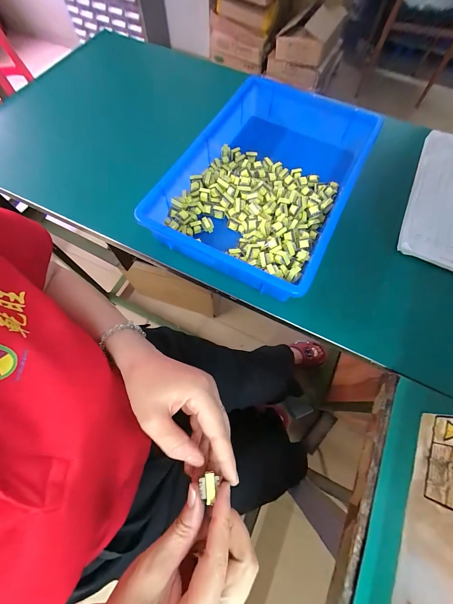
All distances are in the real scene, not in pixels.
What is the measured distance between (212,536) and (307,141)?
1.892 ft

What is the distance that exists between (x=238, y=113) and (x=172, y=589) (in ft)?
1.932

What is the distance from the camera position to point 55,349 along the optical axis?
19.2 centimetres

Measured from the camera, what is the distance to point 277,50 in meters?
1.170

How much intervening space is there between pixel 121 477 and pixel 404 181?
1.857 feet

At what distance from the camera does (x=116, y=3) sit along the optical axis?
1357 millimetres

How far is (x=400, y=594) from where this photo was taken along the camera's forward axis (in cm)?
21.7

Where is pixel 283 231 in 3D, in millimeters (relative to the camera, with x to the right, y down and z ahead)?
(77, -96, 333)

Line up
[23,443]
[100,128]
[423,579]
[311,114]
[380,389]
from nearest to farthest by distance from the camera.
[23,443] < [423,579] < [380,389] < [311,114] < [100,128]

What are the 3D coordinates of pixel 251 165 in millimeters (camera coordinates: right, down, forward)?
(44, -237, 425)

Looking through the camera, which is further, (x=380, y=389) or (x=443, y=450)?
(x=380, y=389)

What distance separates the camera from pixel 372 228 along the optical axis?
1.148 feet

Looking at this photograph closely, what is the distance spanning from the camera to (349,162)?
1.416 feet

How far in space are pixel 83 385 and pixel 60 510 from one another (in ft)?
0.267

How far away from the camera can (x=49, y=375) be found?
183mm

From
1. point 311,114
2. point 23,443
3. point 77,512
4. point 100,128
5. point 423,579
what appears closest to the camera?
point 23,443

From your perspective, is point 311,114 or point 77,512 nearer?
point 77,512

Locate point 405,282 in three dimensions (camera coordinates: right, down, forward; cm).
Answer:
(27.1, -2.9, 37.0)

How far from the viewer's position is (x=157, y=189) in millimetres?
353

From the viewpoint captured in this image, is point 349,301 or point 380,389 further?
point 349,301

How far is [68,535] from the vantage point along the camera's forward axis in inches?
6.81

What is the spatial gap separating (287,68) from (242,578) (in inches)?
76.61

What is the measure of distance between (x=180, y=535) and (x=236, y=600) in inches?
2.07
